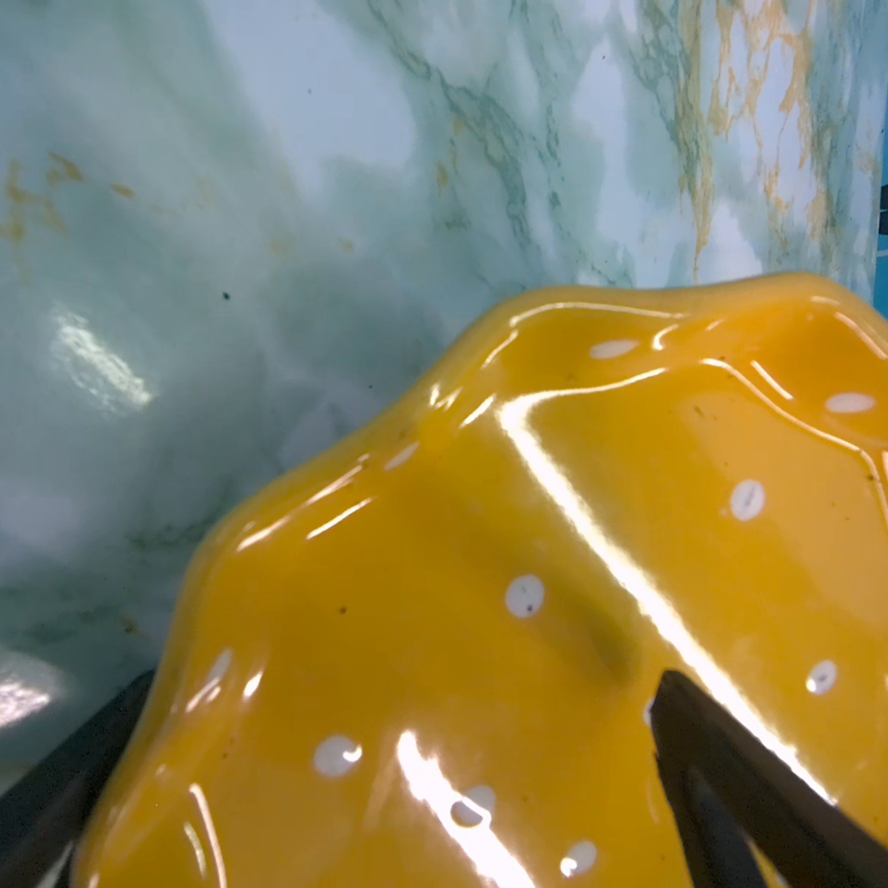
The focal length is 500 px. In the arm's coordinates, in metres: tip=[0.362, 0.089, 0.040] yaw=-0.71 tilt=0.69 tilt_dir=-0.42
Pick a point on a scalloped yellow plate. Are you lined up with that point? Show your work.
Scalloped yellow plate: pixel (699, 482)
Spot straight below the gripper: (320, 612)
Offset right in the picture ≈ 0.078 m
Offset up in the picture ≈ 0.026 m
Picture right, in the arm's axes = (cos(yaw), sin(yaw)) = (cos(-0.71), sin(-0.71)) = (0.758, -0.652)
Picture up, in the arm's axes = (-sin(yaw), cos(yaw)) = (0.652, 0.758)
Move = offset right × picture right + offset up × picture up = 0.078 × (0.758, -0.652) + 0.026 × (0.652, 0.758) = (0.076, -0.031) m
New position = tip + move = (0.362, 0.089) + (0.076, -0.031) = (0.438, 0.058) m
Length of the move = √(0.076² + (-0.031)²) = 0.082 m
Lined up (within 0.02 m)? 0.082 ≥ 0.02, so no
